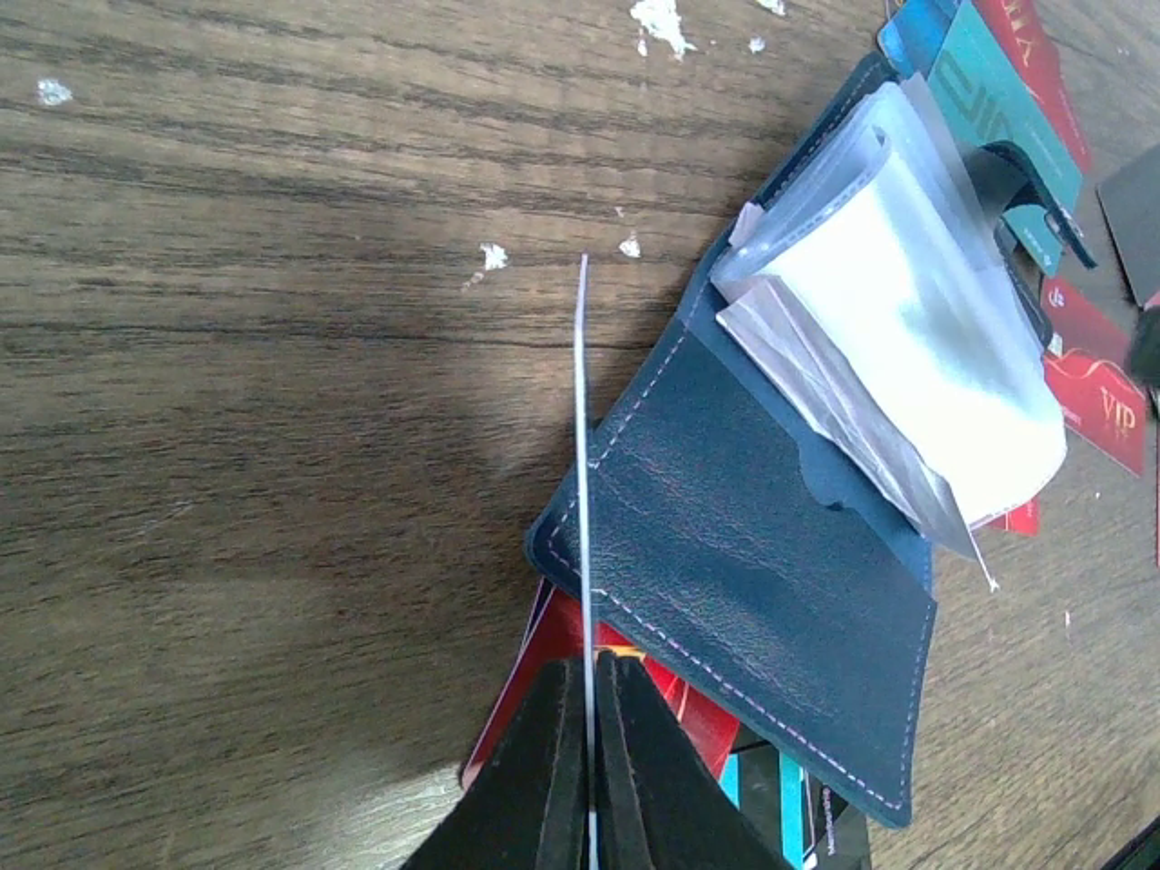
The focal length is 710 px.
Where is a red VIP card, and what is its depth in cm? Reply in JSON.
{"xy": [1101, 399], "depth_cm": 26.7}
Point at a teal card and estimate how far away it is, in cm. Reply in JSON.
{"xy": [985, 98], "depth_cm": 23.5}
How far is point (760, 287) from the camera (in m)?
0.149
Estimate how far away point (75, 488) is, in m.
0.096
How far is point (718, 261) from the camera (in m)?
0.156
